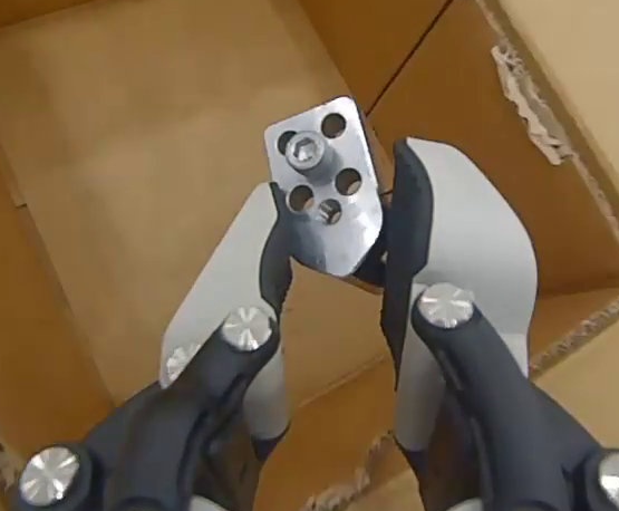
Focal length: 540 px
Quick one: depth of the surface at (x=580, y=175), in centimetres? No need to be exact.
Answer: 21 cm from the camera.
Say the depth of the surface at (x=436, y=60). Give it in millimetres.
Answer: It's 257 mm away.
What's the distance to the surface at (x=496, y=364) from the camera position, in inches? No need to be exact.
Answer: Roughly 3 in.
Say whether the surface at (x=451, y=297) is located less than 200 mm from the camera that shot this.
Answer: yes
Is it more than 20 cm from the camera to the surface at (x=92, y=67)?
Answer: yes
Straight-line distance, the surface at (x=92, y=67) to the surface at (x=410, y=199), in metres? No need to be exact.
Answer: 0.29 m
